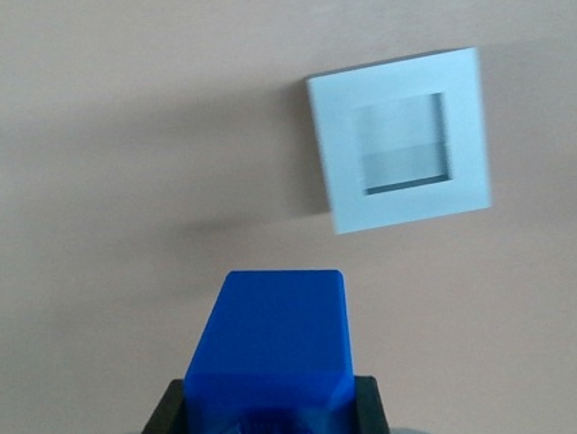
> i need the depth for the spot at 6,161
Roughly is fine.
377 mm.
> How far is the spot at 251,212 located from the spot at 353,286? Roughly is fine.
96 mm.
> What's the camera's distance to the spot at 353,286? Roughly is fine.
396 mm.
